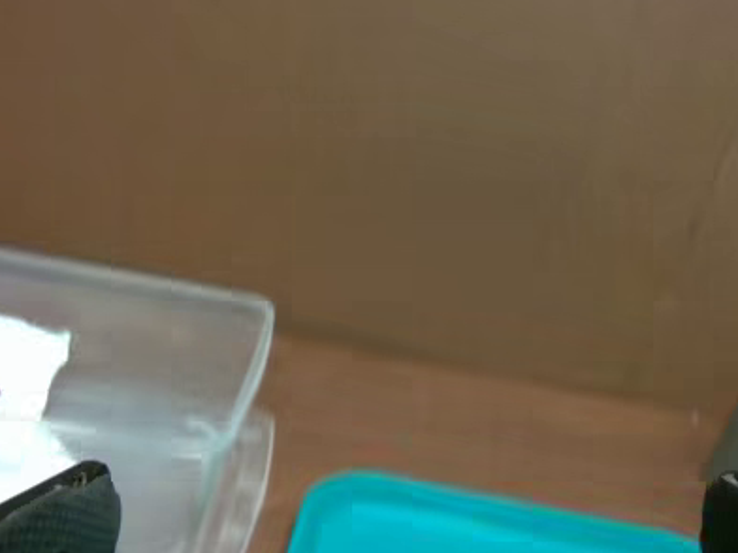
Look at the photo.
1. I want to know the distance between the gripper fingertips and the large teal plastic serving tray at (409, 548). [centimetres] Roughly is fine. Write numbers in words.
thirty-two centimetres
